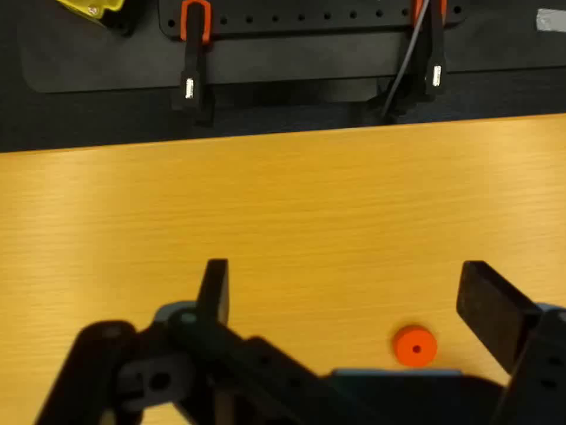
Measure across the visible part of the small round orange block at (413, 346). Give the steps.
True span ≈ 3.8 cm
Endpoints: (392, 346), (437, 346)
Span in the image = 437 - 392 = 45 px
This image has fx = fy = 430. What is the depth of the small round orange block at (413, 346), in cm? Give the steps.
Depth = focal length * true span / span in the image = 430 * 3.8 / 45 = 36.3 cm
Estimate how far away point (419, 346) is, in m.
0.382
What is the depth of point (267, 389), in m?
0.082
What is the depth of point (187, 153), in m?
0.365
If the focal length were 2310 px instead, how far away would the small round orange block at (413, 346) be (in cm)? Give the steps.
Depth = focal length * true span / span in the image = 2310 * 3.8 / 45 = 195.1 cm
